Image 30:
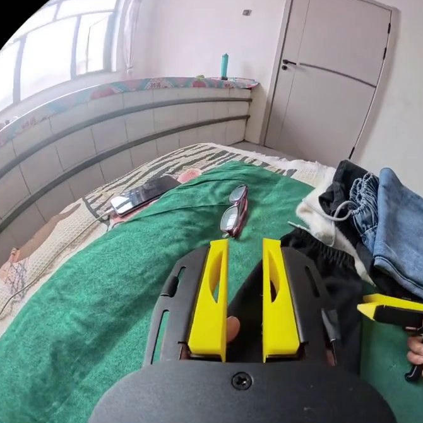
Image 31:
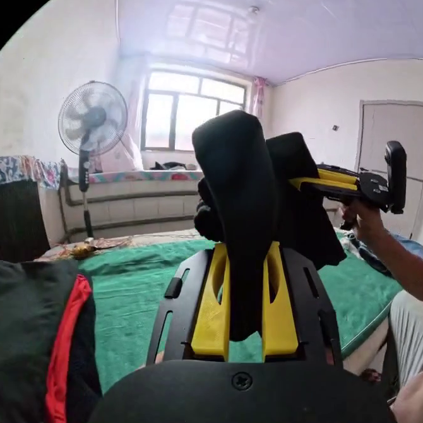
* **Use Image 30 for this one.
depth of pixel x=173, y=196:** 44 centimeters
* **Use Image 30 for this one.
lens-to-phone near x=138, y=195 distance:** 48 centimeters
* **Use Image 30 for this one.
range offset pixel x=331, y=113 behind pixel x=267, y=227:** 117 centimeters
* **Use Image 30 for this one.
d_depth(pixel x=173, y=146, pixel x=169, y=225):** 115 centimeters
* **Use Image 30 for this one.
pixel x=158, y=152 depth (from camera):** 143 centimeters
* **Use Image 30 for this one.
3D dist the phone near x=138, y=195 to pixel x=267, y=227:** 35 centimeters
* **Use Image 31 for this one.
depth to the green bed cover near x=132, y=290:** 55 centimeters
